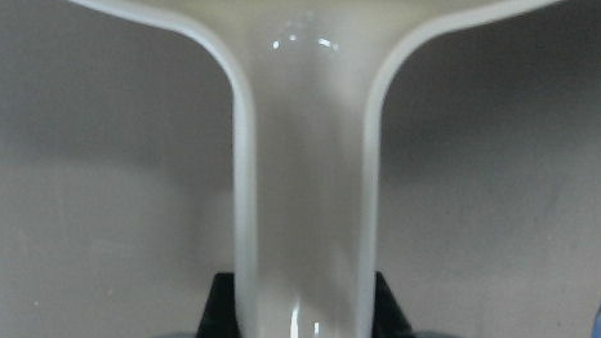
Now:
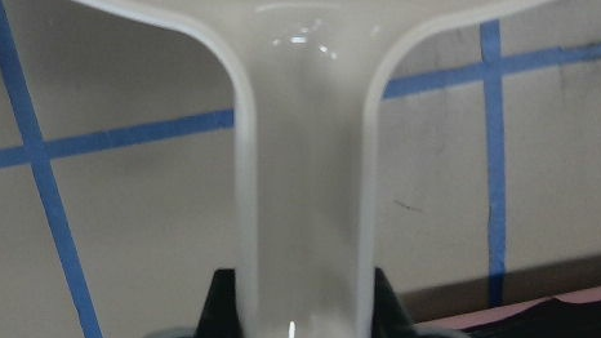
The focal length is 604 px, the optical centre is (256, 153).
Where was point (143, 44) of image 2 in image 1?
[151, 332]
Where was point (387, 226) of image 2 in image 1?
out of view
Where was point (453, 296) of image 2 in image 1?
out of view
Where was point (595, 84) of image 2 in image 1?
out of view
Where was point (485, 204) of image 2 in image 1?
out of view
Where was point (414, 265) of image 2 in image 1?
out of view
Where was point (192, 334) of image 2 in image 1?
on the gripper
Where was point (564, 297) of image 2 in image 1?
out of view
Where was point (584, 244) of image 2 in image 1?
out of view
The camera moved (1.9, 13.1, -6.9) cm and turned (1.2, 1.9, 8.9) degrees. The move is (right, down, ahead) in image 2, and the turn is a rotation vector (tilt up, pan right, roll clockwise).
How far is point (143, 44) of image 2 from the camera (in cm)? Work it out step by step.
Same point in image 1: (151, 332)
Lens distortion: small
Corrected for the turn = (151, 332) rotated by (-1.2, -1.9, -8.9) degrees = (160, 363)
Parallax in y = 363 - 44 = 319 px
Pixels from centre = 363 - 153 = 210 px
Depth = (focal length * move down - pixels from centre * move ahead) / parallax = (604 * 13.1 - 210 * (-6.9)) / 319 = (7912.4 - (-1449)) / 319 = 9361.4 / 319 = 29.3 cm
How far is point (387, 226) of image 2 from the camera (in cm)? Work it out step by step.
Same point in image 1: out of view, so can't triangulate
Estimated depth: about 34.2 cm
